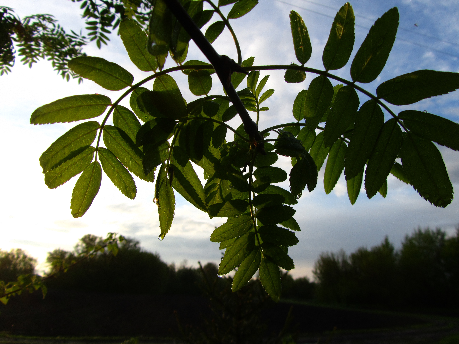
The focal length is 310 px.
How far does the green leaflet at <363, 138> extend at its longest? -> 4.2 centimeters
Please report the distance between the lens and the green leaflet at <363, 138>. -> 15.8 centimeters
